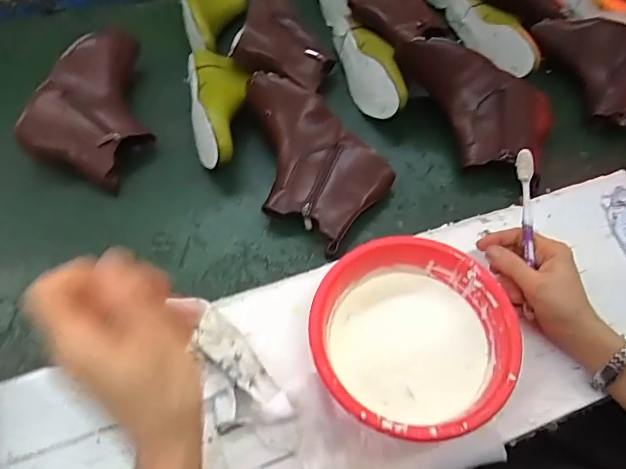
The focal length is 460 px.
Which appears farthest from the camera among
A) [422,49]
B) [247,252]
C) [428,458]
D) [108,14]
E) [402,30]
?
[108,14]

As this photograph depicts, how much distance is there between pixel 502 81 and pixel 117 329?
61.2cm

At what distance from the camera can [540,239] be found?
478mm

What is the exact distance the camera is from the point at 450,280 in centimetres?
48.1

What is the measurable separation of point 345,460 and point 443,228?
0.973 feet

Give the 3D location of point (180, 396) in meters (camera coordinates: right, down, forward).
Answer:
(-0.080, 0.098, 0.280)

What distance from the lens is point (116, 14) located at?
3.179 ft

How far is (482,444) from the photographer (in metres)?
0.433

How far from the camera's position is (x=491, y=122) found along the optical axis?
2.066 ft

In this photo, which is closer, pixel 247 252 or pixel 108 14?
pixel 247 252

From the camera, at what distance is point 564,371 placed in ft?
1.535

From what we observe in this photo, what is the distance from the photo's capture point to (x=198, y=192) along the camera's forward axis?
2.116 ft

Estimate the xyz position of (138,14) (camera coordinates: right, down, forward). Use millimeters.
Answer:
(-363, -458, 969)

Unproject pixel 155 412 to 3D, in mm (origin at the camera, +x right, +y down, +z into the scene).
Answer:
(-93, 106, 275)

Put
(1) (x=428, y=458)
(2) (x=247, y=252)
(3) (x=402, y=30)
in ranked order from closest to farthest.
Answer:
(1) (x=428, y=458), (2) (x=247, y=252), (3) (x=402, y=30)

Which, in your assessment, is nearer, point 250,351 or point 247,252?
point 250,351

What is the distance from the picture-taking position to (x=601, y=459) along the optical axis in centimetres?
44.7

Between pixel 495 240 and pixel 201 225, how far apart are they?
37.4 cm

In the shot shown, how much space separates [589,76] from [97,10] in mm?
939

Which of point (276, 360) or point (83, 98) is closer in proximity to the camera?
point (276, 360)

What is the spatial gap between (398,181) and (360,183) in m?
0.075

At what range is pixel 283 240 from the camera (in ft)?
1.966

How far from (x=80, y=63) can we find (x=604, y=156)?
2.579ft
